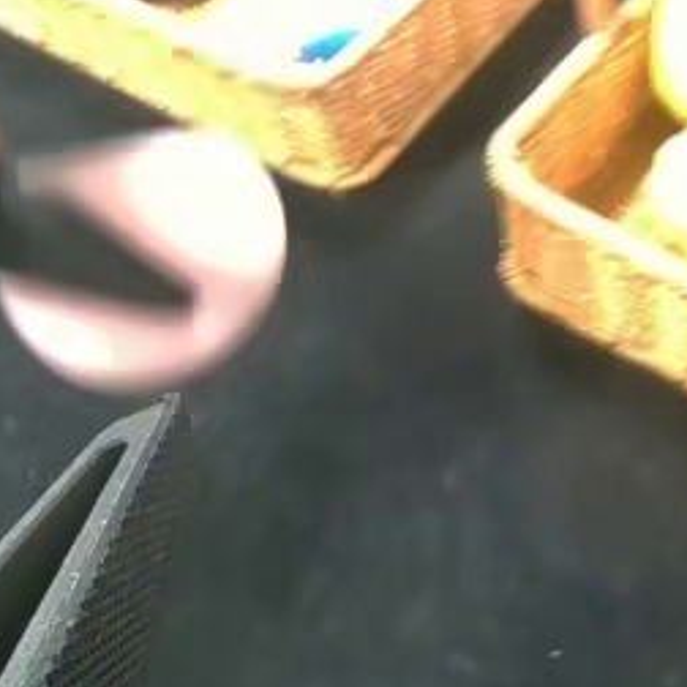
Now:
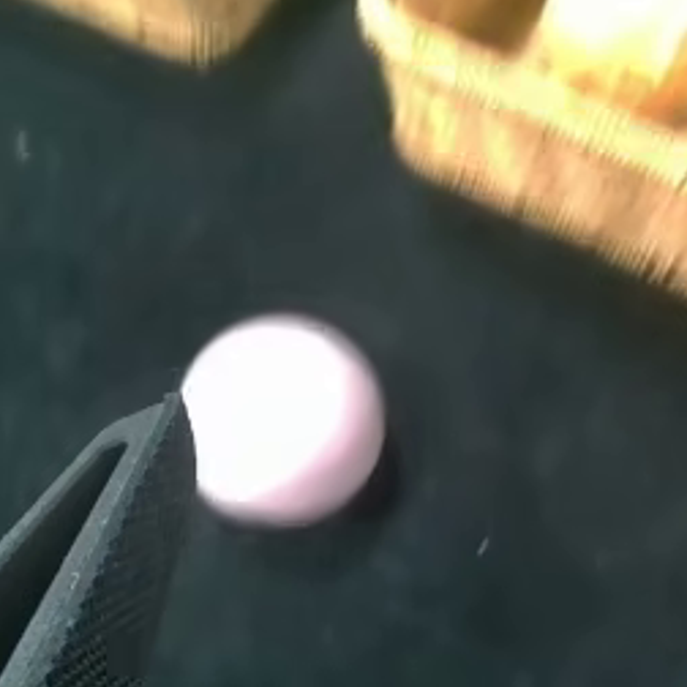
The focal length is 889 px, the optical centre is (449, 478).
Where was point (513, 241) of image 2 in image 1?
[607, 373]
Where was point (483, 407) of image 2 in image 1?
[566, 525]
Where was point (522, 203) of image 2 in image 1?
[618, 340]
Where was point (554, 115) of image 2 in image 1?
[653, 263]
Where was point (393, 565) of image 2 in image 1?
[469, 665]
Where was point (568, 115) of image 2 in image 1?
[665, 265]
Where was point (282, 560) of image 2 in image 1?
[363, 648]
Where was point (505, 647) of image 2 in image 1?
out of view
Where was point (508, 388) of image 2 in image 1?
[590, 509]
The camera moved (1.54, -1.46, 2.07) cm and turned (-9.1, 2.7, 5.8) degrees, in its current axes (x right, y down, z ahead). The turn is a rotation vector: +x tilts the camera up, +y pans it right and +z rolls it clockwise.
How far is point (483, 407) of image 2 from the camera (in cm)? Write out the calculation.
Same point in image 1: (566, 525)
Lens distortion: small
Without the rotation = (566, 525) rotated by (9.1, -2.7, -5.8) degrees = (521, 374)
Parallax in x = 521 − 483 = 38 px
Pixels from centre = 521 − 449 = 72 px
Depth = (focal length × move right − pixels from centre × move ahead) ÷ parallax = (889 × 1.54 − 72 × 2.07) ÷ 38 = (1369.06 − 149.04) ÷ 38 = 1220.02 ÷ 38 = 32.1 cm
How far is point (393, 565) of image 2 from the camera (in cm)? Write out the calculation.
Same point in image 1: (469, 665)
Lens distortion: small
Without the rotation = (469, 665) rotated by (9.1, -2.7, -5.8) degrees = (438, 521)
Parallax in x = 438 − 393 = 45 px
Pixels from centre = 438 − 449 = -11 px
Depth = (focal length × move right − pixels from centre × move ahead) ÷ parallax = (889 × 1.54 − (-11) × 2.07) ÷ 45 = (1369.06 − (-22.77)) ÷ 45 = 1391.83 ÷ 45 = 30.9 cm
